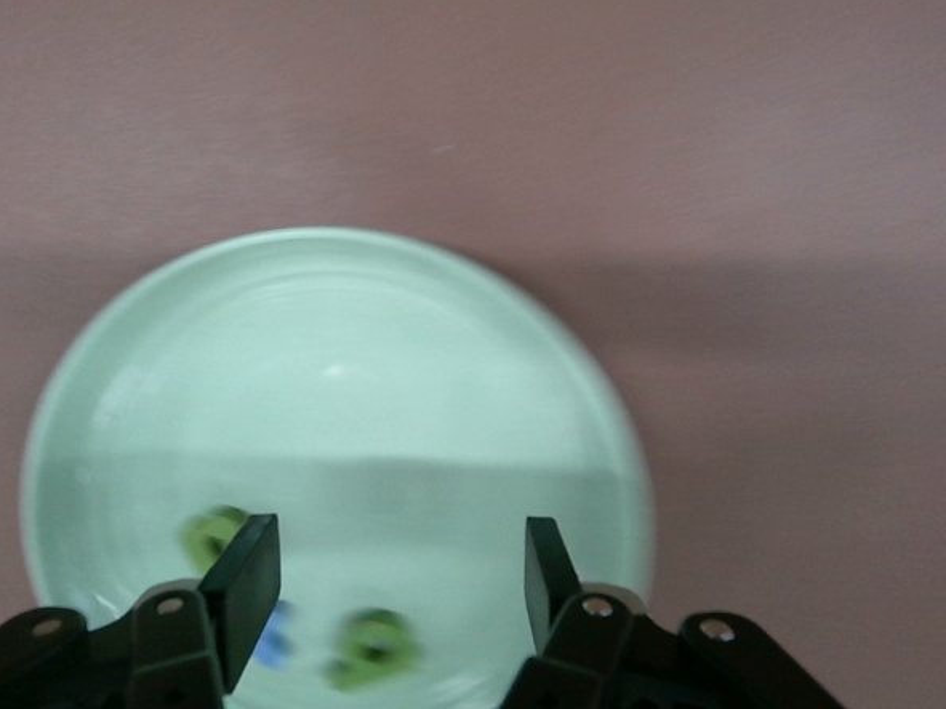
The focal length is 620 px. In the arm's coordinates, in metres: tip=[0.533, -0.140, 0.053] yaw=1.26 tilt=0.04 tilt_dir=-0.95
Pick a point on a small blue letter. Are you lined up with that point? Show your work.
Small blue letter: pixel (276, 640)
Spot straight below the gripper: (413, 490)
Offset right in the image ≈ -0.052 m
Offset up in the image ≈ -0.058 m
Image right, in the arm's axes = (cos(yaw), sin(yaw)) = (cos(1.26), sin(1.26)) = (0.306, 0.952)
Image up, in the arm's axes = (-sin(yaw), cos(yaw)) = (-0.952, 0.306)
Move = offset right * image right + offset up * image up = -0.052 * (0.306, 0.952) + (-0.058) * (-0.952, 0.306) = (0.039, -0.067) m
Target = tip + move = (0.533, -0.140) + (0.039, -0.067) = (0.572, -0.207) m
Length of the move = sqrt(0.039^2 + (-0.067)^2) = 0.078 m
Lined up (within 0.02 m)? 0.078 >= 0.02, so no
